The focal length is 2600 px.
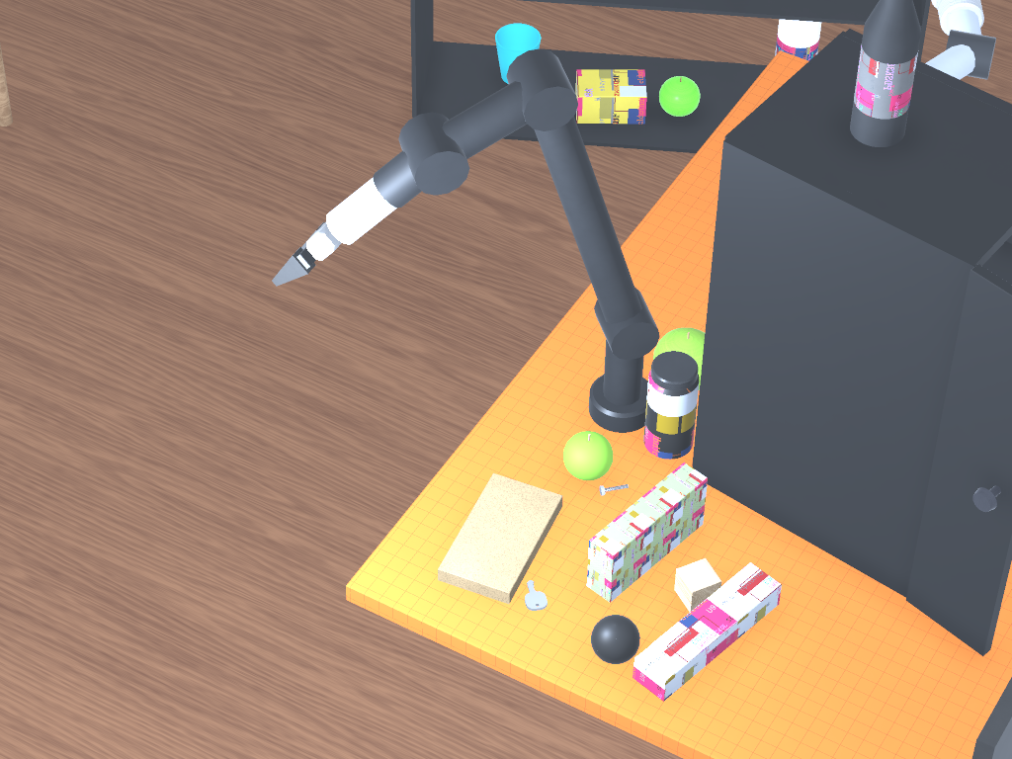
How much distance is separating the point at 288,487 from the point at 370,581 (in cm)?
105.9

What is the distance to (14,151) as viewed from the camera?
15.343ft

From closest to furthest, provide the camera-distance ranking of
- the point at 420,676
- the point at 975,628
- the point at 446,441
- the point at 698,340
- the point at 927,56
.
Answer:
the point at 975,628
the point at 698,340
the point at 420,676
the point at 446,441
the point at 927,56

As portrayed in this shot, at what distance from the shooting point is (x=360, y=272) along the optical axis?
4.470 metres

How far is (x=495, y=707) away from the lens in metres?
3.830

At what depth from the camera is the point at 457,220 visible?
4564mm

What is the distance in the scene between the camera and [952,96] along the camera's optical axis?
9.442ft

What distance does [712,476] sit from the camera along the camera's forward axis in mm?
3183

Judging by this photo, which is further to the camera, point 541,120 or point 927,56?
point 927,56

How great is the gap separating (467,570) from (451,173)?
0.509m

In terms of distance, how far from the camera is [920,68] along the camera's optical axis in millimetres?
2910

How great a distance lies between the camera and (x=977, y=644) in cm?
301.0

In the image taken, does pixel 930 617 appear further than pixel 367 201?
Yes

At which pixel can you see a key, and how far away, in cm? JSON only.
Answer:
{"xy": [535, 598], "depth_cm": 306.4}

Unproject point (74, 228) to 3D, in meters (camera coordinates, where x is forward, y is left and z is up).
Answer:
(4.537, 0.752, 0.263)

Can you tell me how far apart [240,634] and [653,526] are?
1.064m

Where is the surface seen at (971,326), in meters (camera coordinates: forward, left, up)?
(2.729, -0.488, 0.055)

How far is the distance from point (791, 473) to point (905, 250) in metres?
0.431
